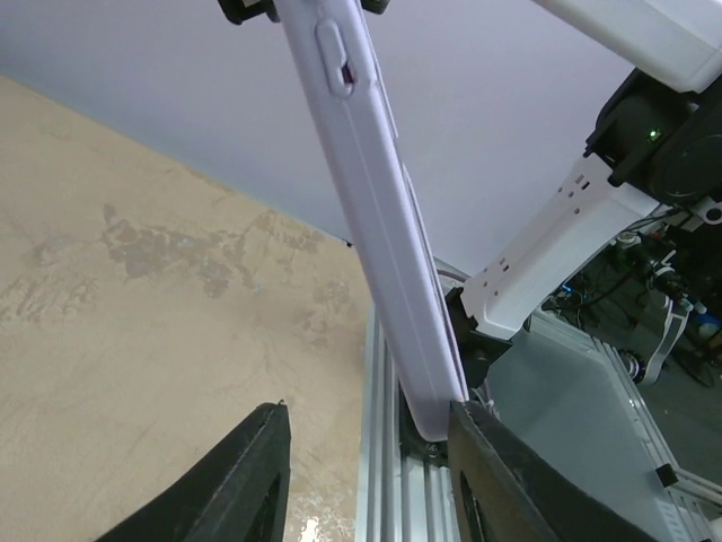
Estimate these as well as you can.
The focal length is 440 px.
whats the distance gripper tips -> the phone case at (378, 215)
Around 47 mm, I'd say.

